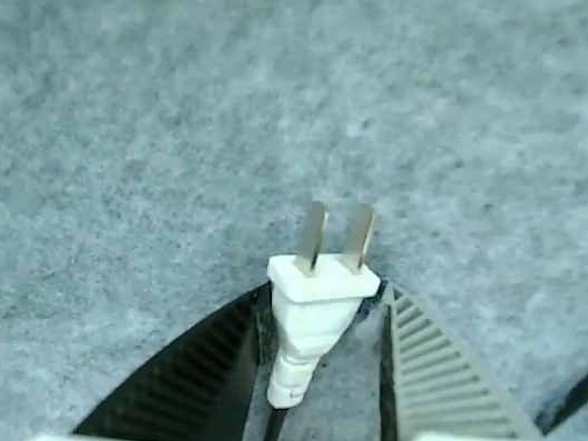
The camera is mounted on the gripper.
Estimate the distance from the camera to the spot at pixel (44, 66). Reply in plain English.
=> Estimated at 10.4 centimeters.
Give me the depth of the plug at (316, 309). Reply in plain English.
=> The camera is 10.4 centimeters from the plug at (316, 309).
Roughly how far is the spot at pixel (242, 184) from the plug at (316, 309) in the actual scene? Reply in plain English.
=> My estimate is 3.1 centimeters.
